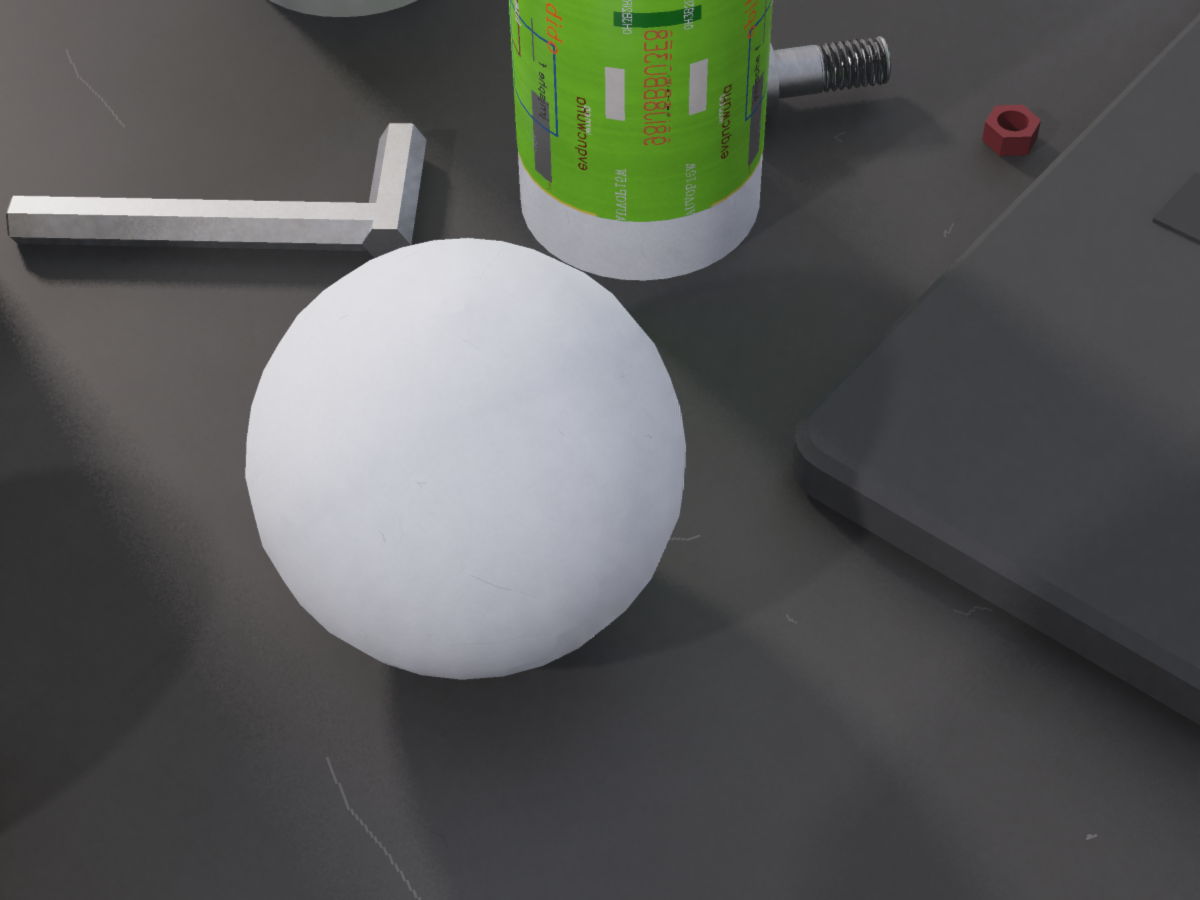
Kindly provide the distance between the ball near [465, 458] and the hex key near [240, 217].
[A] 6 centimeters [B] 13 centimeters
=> B
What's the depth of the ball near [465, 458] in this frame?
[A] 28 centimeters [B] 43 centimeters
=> A
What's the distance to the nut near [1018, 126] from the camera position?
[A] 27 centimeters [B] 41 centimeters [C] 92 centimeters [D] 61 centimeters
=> B
